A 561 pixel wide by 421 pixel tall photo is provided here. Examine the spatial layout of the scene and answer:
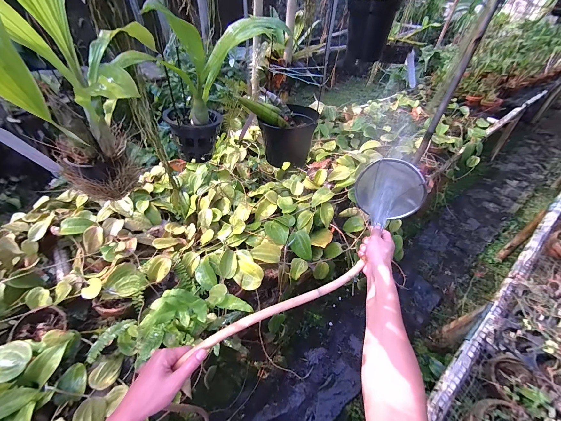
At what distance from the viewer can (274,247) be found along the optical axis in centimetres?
92.0

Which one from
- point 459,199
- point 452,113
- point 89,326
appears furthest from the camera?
point 459,199

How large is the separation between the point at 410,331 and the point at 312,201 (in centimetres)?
106.0

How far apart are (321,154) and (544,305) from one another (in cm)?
108.7

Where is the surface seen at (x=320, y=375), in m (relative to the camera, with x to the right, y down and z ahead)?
(0.212, 0.864, 1.238)

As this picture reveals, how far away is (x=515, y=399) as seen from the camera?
0.706 metres

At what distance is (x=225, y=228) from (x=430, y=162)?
1.273 m

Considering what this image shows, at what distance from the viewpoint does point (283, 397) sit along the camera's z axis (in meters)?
1.176

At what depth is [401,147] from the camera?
1.387 meters

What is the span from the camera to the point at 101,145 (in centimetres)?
33.3

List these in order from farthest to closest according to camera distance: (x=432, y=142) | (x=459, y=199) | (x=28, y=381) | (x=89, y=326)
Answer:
1. (x=459, y=199)
2. (x=432, y=142)
3. (x=89, y=326)
4. (x=28, y=381)

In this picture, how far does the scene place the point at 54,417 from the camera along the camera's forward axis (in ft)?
1.821

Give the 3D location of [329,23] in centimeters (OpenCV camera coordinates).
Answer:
(26.3, -100.7, 127.7)

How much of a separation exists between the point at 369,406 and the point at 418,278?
1.397 m

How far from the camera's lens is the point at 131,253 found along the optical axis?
912 mm

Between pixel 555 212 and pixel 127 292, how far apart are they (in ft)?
6.812

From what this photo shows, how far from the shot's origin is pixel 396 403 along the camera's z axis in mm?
348

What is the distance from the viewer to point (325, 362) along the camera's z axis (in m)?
1.275

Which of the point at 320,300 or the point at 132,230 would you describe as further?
the point at 320,300

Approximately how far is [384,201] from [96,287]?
39.02 inches

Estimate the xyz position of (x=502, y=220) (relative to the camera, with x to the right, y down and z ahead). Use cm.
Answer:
(179.9, 8.4, 191.6)

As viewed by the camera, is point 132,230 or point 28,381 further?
point 132,230
